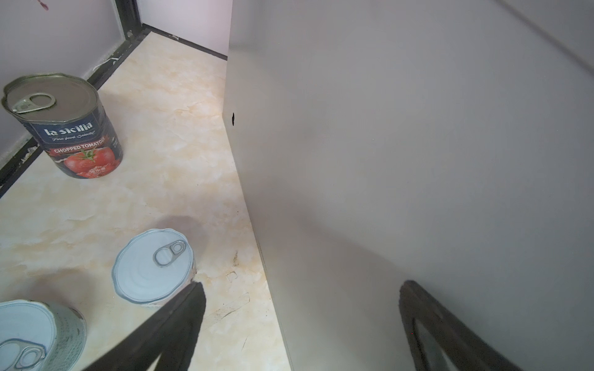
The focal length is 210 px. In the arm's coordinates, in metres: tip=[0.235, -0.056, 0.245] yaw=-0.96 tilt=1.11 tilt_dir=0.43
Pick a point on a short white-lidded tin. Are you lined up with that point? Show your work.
Short white-lidded tin: pixel (153, 269)
Going straight down, the gripper lands at: (239, 320)
Offset right in the image ≈ -0.103 m
Offset up in the image ≈ 0.041 m
Image right, in the arm's axes = (cos(yaw), sin(yaw)) = (cos(-0.96), sin(-0.96)) = (0.574, -0.819)
Image up, in the arm's axes = (-sin(yaw), cos(yaw)) = (0.819, 0.574)
Move = offset right × image right + offset up × image up = -0.103 × (0.574, -0.819) + 0.041 × (0.819, 0.574) = (-0.026, 0.108) m
Target = tip + move = (0.235, -0.056) + (-0.026, 0.108) = (0.209, 0.052) m
Distance to move = √((-0.026)² + 0.108²) = 0.111 m
Lined up (within 0.02 m)? 0.111 ≥ 0.02, so no
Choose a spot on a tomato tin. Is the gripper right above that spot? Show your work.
Tomato tin: pixel (54, 103)
Going straight down, the gripper lands at: (239, 320)
Offset right in the image ≈ -0.237 m
Offset up in the image ≈ 0.182 m
Image right, in the arm's axes = (cos(yaw), sin(yaw)) = (cos(-0.96), sin(-0.96)) = (0.574, -0.819)
Image up, in the arm's axes = (-sin(yaw), cos(yaw)) = (0.819, 0.574)
Move = offset right × image right + offset up × image up = -0.237 × (0.574, -0.819) + 0.182 × (0.819, 0.574) = (0.013, 0.299) m
Target = tip + move = (0.235, -0.056) + (0.013, 0.299) = (0.248, 0.243) m
Distance to move = √(0.013² + 0.299²) = 0.299 m
Lined up (within 0.02 m)? 0.299 ≥ 0.02, so no
